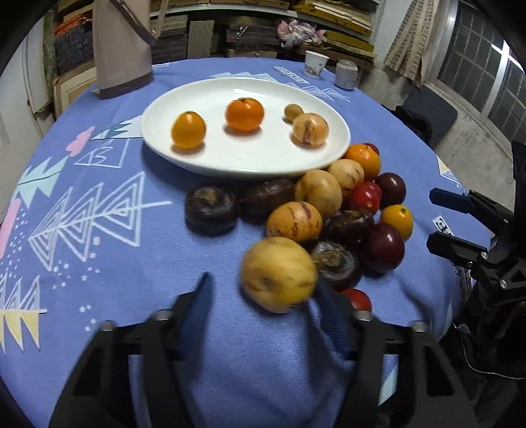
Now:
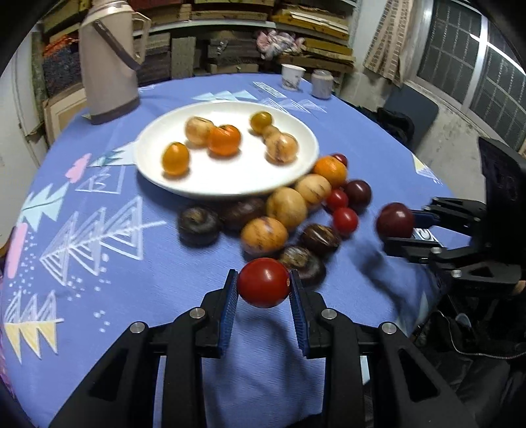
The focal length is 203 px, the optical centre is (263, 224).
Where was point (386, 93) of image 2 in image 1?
[405, 93]
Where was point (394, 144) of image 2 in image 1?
[419, 142]
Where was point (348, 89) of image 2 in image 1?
[366, 86]
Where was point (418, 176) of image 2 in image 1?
[442, 179]
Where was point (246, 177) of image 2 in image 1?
[269, 157]
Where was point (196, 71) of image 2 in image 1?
[213, 55]
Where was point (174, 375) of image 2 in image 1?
on the gripper
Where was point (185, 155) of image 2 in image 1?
[200, 127]
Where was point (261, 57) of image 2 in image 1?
[281, 45]
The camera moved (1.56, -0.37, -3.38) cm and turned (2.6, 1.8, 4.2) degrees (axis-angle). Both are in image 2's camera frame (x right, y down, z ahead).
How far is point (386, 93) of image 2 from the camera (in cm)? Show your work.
Same point in image 1: (405, 93)
Lens distortion: too large to triangulate
Depth ≈ 117.3 cm
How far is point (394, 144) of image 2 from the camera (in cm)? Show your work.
Same point in image 1: (419, 142)
Lens distortion: too large to triangulate
Depth ≈ 40.6 cm
